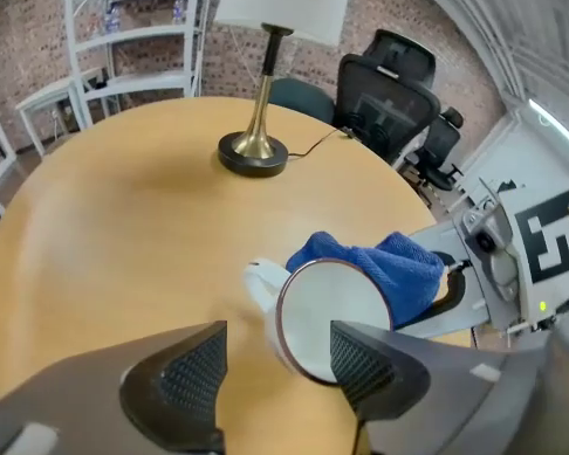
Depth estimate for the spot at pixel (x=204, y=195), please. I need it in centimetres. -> About 24 centimetres from the camera.
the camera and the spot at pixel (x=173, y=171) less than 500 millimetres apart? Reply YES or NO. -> YES
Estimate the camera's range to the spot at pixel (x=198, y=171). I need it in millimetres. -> 273 millimetres from the camera.
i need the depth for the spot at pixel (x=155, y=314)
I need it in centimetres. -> Somewhere near 14 centimetres.
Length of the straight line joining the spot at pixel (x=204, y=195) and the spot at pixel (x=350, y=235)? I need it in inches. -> Close to 9 inches.
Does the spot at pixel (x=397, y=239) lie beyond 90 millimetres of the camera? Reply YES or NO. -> YES
